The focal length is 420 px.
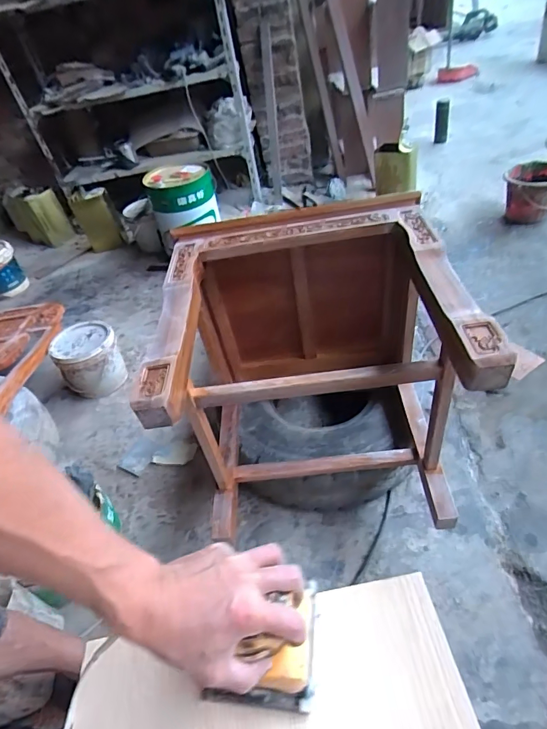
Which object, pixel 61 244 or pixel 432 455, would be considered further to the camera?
pixel 61 244

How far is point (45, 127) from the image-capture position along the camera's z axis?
6.305 ft

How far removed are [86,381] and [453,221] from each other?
149.0 cm

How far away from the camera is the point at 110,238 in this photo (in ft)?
6.98

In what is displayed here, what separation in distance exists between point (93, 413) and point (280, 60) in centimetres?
159.1

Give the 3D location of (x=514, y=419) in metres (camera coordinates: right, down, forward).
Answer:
(0.589, 0.136, 1.029)

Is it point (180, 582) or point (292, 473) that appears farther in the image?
point (292, 473)

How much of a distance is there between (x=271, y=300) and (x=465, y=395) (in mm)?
576

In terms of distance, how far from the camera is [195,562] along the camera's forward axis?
362 mm

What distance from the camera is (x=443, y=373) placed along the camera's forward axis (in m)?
0.60

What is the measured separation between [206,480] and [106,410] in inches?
17.70

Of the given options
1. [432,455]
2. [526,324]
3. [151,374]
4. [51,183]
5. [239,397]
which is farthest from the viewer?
[51,183]

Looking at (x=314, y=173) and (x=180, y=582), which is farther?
(x=314, y=173)

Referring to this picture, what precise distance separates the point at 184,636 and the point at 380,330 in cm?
71.5

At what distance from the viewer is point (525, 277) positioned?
133.1 centimetres

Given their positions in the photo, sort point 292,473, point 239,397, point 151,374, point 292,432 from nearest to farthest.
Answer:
point 151,374
point 239,397
point 292,473
point 292,432

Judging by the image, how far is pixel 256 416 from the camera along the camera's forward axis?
3.132 ft

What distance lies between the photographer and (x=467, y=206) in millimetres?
1674

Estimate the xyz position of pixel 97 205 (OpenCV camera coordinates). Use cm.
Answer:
(-81.5, -73.4, 194.1)

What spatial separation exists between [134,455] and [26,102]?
172.7 centimetres

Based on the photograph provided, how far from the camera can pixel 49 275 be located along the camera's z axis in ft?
6.25

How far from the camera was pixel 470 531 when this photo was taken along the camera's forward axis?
2.811 ft

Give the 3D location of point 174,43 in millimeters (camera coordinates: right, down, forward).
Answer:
(-419, -1359, 1779)
